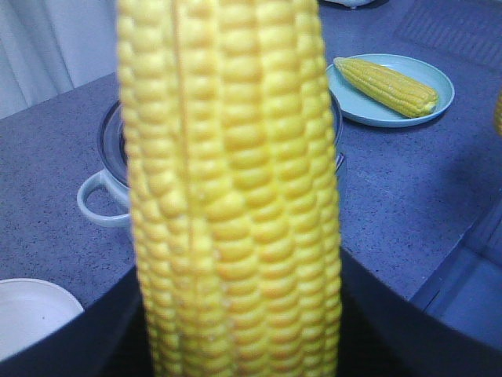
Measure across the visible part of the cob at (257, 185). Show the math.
True span ≈ 4.5 cm
Edge pixels: (130, 194), (335, 180)
Span in the image = √((335 - 130)² + (194 - 180)²) = 205 px
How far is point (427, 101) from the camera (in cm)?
55.0
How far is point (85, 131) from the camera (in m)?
0.591
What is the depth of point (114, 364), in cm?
6.7
